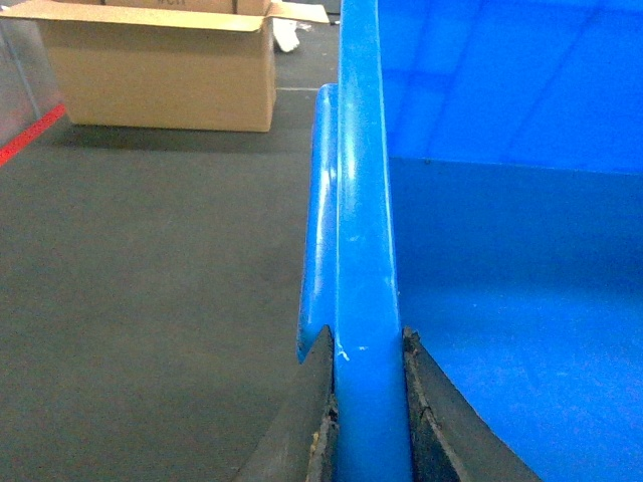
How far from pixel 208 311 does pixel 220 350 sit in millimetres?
67

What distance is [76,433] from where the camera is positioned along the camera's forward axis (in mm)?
381

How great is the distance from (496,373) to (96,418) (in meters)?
0.372

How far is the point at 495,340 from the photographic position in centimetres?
26.0

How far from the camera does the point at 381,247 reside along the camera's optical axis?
4.03 inches

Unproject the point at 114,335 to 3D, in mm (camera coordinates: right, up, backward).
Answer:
(-256, -100, -474)

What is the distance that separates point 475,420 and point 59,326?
541mm

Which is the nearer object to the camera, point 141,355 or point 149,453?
point 149,453

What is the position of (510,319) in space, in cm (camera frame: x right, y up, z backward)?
(11.9, -4.6, -27.1)

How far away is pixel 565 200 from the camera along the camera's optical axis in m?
0.309

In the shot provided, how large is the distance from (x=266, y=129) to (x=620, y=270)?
81.0 cm

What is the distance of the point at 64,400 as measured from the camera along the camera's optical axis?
407 mm

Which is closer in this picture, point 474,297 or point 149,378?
point 474,297

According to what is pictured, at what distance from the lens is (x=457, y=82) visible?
0.258m

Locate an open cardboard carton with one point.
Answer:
(162, 65)

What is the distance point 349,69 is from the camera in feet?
0.465

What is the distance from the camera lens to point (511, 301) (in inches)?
11.01

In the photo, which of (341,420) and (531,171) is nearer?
(341,420)
